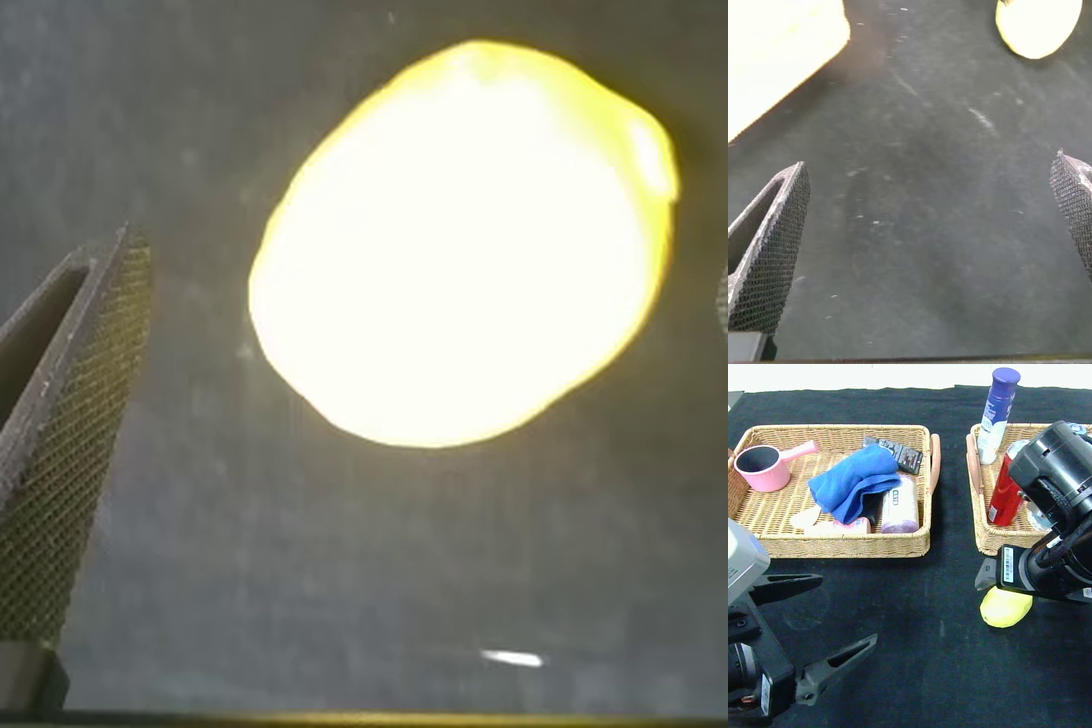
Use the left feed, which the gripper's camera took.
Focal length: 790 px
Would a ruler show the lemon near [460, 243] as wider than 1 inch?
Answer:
Yep.
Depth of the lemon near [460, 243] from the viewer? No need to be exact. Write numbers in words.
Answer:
Five inches.
